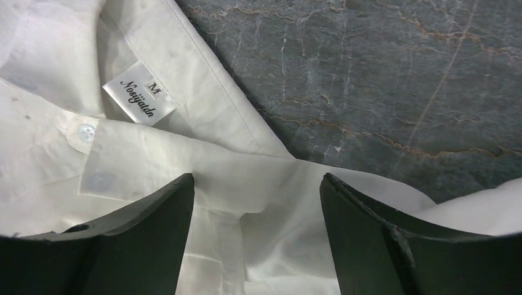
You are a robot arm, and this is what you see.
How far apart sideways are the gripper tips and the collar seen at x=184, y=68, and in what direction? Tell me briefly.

I'd say 1.6 inches to the left.

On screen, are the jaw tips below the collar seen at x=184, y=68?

Yes.

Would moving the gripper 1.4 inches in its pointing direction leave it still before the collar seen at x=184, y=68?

Yes

